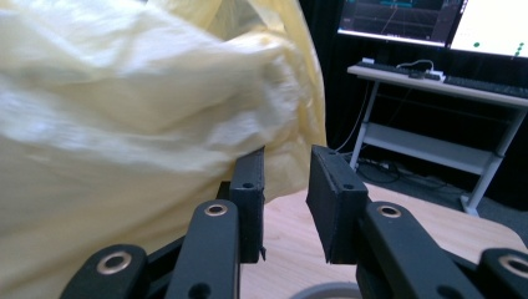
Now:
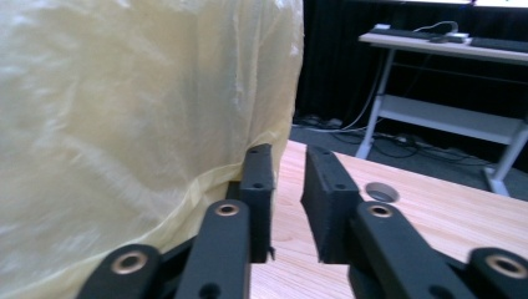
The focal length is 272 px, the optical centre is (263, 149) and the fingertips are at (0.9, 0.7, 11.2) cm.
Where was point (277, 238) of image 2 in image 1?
[267, 237]
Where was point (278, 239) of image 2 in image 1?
[268, 239]
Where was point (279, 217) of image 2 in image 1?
[269, 219]
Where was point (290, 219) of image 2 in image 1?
[278, 221]
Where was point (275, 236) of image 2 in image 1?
[266, 235]
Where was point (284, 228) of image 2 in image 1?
[273, 230]
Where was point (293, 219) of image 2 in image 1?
[281, 221]
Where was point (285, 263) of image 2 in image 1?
[275, 266]
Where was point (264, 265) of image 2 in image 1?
[254, 266]
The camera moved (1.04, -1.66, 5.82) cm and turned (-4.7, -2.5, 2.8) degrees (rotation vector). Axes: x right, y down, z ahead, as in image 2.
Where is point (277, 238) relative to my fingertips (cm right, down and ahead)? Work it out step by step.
Match in image 1: (267, 237)
Lens distortion: small
Without the rotation = (267, 237) rotated by (4.7, 2.5, -2.8) degrees = (282, 213)
Disparity in y = 213 - 238 = -25 px
Pixels from centre = 213 - 149 = 64 px
Depth = (focal length * move down - pixels from centre * move ahead) / disparity = (272 * (-1.66) - 64 * 5.82) / (-25) = (-451.52 - 372.48) / (-25) = -824 / (-25) = 33.0 cm
Right of the camera = (x - centre x) * depth / focal length = (277 - 263) * 33.0 / 272 = 1.7 cm
Down from the camera = (y - centre y) * depth / focal length = (238 - 149) * 33.0 / 272 = 10.8 cm
Offset = (right, down, depth) - fingertips = (1.7, 10.8, 33.0) - (0.9, 0.7, 11.2) = (0.8, 10.1, 21.8) cm
Between the fingers? no
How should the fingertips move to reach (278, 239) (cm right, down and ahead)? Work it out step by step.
Match in image 1: (268, 239)
Lens distortion: small
Without the rotation = (268, 239) rotated by (4.7, 2.5, -2.8) degrees = (283, 214)
Disparity in y = 214 - 239 = -25 px
Pixels from centre = 214 - 149 = 65 px
Depth = (focal length * move down - pixels from centre * move ahead) / disparity = (272 * (-1.66) - 65 * 5.82) / (-25) = (-451.52 - 378.3) / (-25) = -829.82 / (-25) = 33.2 cm
Right of the camera = (x - centre x) * depth / focal length = (278 - 263) * 33.2 / 272 = 1.8 cm
Down from the camera = (y - centre y) * depth / focal length = (239 - 149) * 33.2 / 272 = 11.0 cm
Offset = (right, down, depth) - fingertips = (1.8, 11.0, 33.2) - (0.9, 0.7, 11.2) = (0.9, 10.3, 22.0) cm
Between the fingers? no
